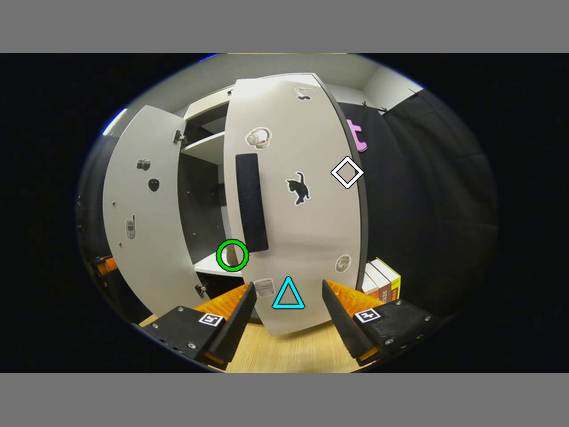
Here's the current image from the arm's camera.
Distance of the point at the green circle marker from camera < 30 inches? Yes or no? Yes
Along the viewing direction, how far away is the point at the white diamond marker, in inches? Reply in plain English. It's 10.0 inches away.
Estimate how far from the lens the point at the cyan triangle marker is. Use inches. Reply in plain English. 10.3 inches.
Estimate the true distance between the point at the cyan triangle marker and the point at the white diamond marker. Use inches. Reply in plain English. It comes to 12.1 inches.
